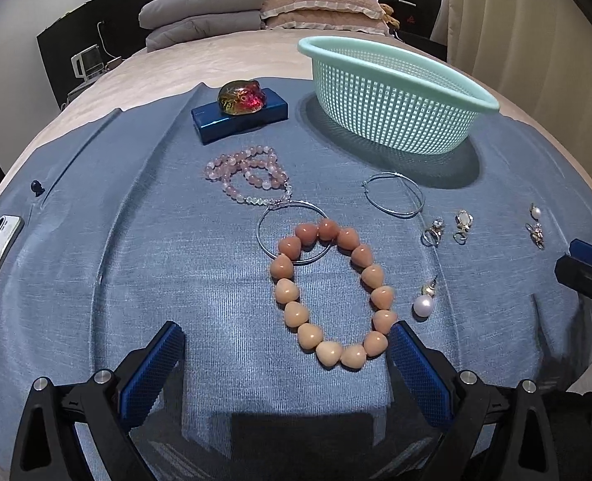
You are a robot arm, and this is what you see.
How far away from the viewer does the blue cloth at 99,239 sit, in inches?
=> 5.5
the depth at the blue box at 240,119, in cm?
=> 21.1
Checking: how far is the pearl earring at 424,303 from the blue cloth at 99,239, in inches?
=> 8.2
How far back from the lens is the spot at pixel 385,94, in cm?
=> 15.0
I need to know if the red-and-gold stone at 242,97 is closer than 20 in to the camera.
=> Yes
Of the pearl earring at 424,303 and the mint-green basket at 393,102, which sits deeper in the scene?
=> mint-green basket
